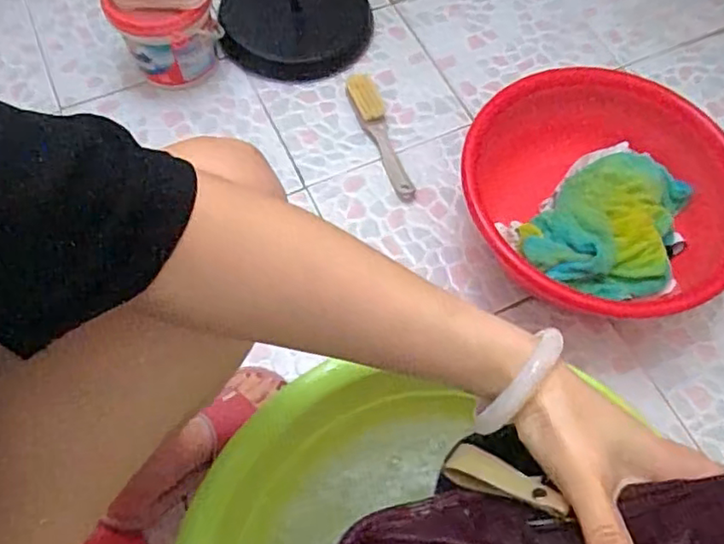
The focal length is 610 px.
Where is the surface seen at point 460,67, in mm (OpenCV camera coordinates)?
(167, -348, 1015)

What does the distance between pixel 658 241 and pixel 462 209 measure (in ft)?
0.894

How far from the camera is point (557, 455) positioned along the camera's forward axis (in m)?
0.304

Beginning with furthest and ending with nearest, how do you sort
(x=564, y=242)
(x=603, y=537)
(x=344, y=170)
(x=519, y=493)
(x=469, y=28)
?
(x=469, y=28)
(x=344, y=170)
(x=564, y=242)
(x=519, y=493)
(x=603, y=537)

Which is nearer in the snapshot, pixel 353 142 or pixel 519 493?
pixel 519 493

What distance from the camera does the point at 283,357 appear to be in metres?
0.821

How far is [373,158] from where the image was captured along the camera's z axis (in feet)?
3.110

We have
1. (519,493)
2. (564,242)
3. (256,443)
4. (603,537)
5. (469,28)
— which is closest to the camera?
(603,537)

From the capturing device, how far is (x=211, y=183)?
31.7cm

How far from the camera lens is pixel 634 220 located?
79.9cm

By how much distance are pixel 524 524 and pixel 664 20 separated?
107.4 cm

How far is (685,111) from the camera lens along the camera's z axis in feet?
2.708

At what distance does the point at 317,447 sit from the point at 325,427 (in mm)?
22

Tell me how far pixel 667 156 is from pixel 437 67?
0.393m

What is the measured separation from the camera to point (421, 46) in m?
1.045

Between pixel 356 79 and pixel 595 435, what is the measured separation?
30.96 inches

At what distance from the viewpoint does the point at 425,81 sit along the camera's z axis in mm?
1014

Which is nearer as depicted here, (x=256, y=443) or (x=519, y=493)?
(x=519, y=493)

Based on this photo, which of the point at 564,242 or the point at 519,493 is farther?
the point at 564,242

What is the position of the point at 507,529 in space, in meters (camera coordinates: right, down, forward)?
(0.074, 0.130, 0.314)

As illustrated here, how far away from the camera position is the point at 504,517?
32.1cm

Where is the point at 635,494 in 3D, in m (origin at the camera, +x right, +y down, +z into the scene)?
(0.135, 0.109, 0.302)

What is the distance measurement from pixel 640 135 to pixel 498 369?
68.3 cm
